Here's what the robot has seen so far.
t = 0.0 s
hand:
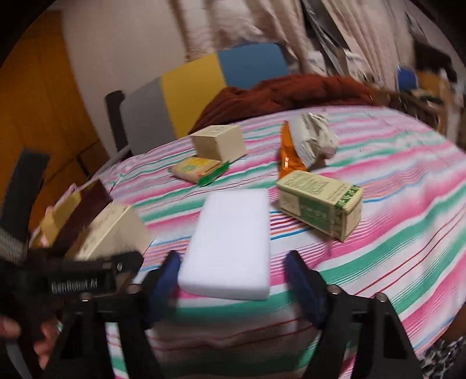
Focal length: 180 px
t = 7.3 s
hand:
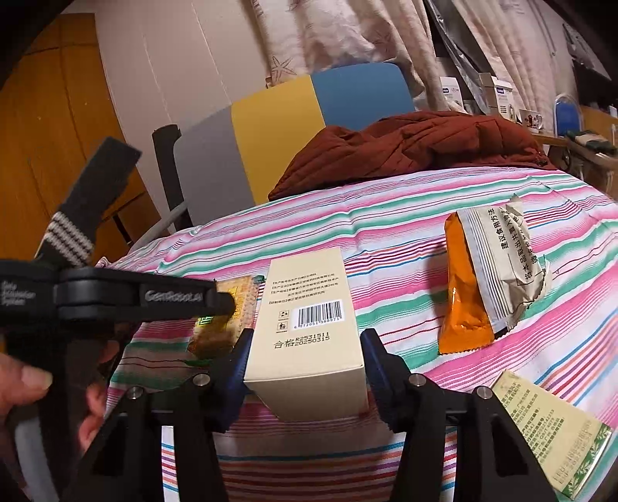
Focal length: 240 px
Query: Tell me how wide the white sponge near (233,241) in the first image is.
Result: about 5.9cm
